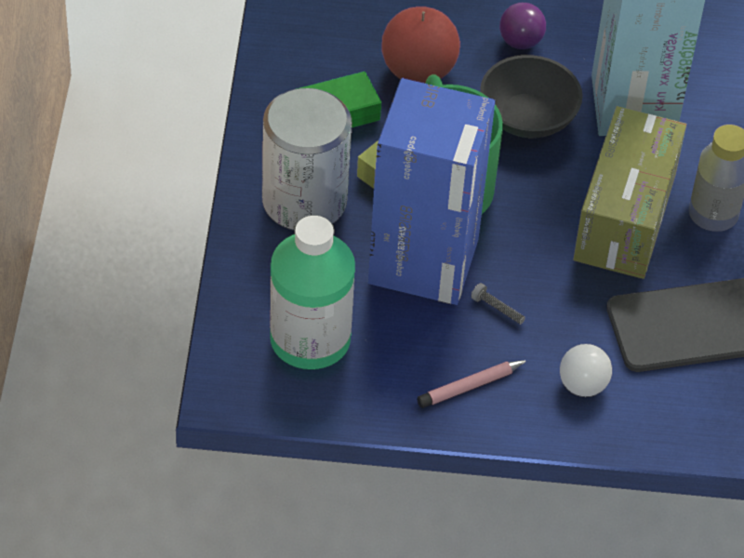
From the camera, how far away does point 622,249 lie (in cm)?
207.5

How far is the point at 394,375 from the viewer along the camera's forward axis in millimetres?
2023

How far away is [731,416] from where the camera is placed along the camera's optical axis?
2.011 meters

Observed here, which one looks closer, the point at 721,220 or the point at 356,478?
the point at 721,220

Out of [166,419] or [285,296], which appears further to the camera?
[166,419]

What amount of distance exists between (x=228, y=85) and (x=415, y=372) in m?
1.076

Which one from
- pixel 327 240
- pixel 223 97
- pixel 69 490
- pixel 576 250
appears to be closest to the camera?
pixel 327 240

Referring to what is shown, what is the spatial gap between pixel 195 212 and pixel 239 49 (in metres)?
0.678

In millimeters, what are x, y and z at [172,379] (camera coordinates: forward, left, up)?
(2750, 225, -114)

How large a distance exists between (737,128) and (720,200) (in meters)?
0.066

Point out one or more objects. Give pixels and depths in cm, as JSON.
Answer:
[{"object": "ball", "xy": [585, 370], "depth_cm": 198.6}, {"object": "bottle", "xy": [720, 180], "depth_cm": 208.1}]

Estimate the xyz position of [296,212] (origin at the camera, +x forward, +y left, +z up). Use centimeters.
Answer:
(208.9, 6.5, 5.7)

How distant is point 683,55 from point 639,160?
0.342 feet

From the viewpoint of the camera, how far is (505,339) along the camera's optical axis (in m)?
2.050

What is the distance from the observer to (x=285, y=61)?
2236mm

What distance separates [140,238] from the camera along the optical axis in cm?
287.4

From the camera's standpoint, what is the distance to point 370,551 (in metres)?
2.621

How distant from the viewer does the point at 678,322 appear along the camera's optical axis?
205.9 cm
